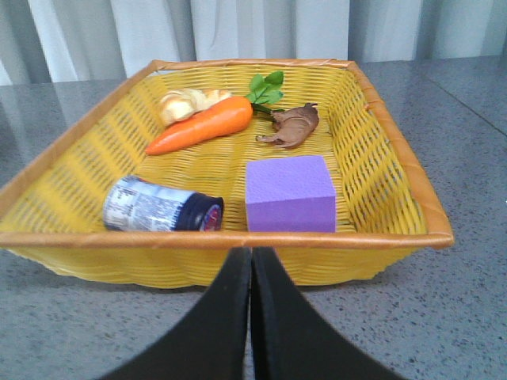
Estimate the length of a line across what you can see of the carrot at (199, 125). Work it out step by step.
Real span ≈ 12.5 cm
Opposite edges: (153, 141), (251, 108)
Span in the image = √((251 - 153)² + (141 - 108)²) = 103 px
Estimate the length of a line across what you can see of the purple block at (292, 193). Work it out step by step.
Real span ≈ 6.0 cm
Opposite edges: (245, 193), (335, 193)
Span in the image = 335 - 245 = 90 px
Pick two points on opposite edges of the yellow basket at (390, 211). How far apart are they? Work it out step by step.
Real span ≈ 29.0 cm
Opposite edges: (17, 175), (423, 170)
Span in the image = √((423 - 17)² + (175 - 170)²) = 406 px
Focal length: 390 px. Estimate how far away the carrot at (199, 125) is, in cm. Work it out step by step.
Depth = focal length · real span / span in the image = 390 · 12.5 / 103 = 47.3 cm
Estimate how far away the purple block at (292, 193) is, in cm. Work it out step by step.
Depth = focal length · real span / span in the image = 390 · 6.0 / 90 = 26.0 cm
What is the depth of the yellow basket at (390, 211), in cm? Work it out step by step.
Depth = focal length · real span / span in the image = 390 · 29.0 / 406 = 27.9 cm
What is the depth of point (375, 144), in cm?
34.9
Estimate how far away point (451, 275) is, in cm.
29.1
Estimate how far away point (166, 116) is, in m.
0.440
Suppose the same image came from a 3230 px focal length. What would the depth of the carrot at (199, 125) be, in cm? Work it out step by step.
Depth = focal length · real span / span in the image = 3230 · 12.5 / 103 = 392.0 cm
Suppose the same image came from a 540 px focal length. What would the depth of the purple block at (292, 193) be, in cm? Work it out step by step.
Depth = focal length · real span / span in the image = 540 · 6.0 / 90 = 36.0 cm
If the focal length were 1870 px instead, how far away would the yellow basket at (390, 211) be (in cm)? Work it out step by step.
Depth = focal length · real span / span in the image = 1870 · 29.0 / 406 = 133.6 cm
